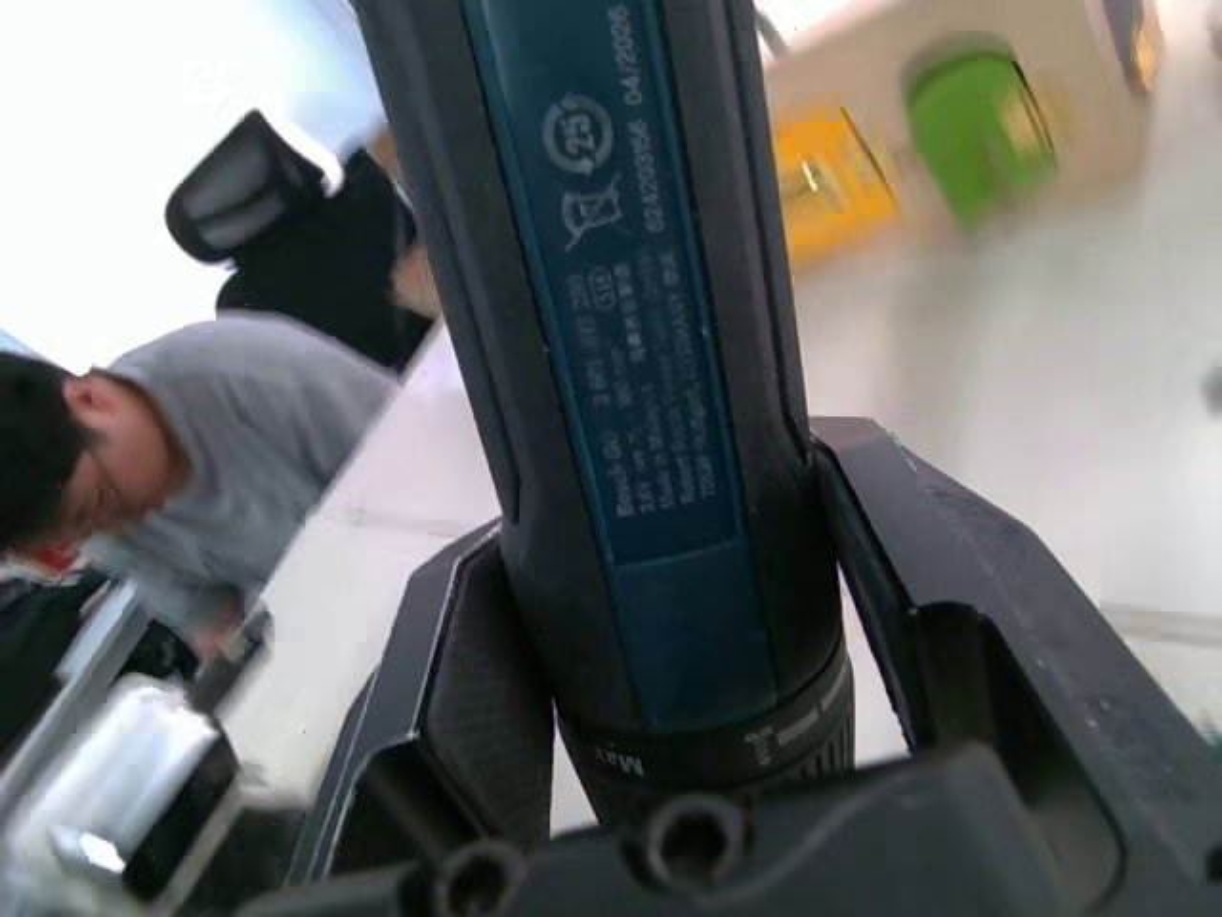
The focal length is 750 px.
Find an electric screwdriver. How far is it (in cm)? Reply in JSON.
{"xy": [587, 153], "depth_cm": 5.9}
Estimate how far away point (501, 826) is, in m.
0.064
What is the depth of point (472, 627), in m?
0.071
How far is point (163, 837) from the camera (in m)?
0.181
